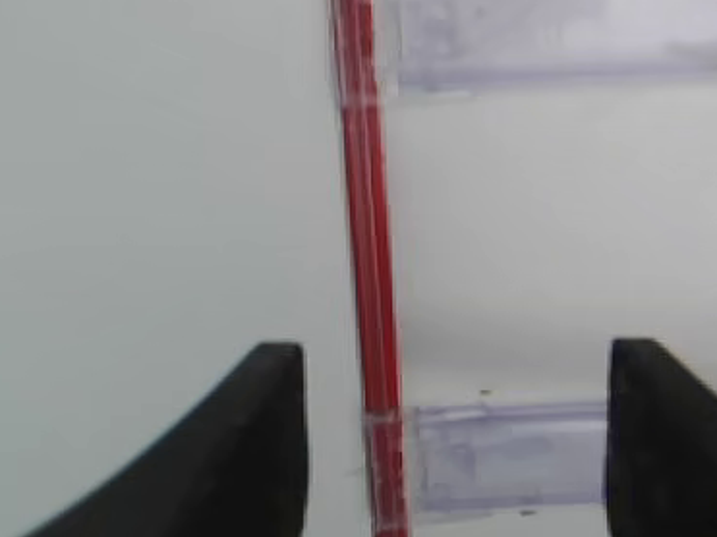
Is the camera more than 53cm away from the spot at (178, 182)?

No

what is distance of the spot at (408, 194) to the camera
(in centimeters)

Close to 25.9cm.

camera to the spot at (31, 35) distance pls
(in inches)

Estimated at 9.8in.

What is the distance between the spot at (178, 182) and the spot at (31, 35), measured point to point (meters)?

About 0.052m, straight-line.

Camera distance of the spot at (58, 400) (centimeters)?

About 29.5cm.

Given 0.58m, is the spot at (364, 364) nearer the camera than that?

Yes

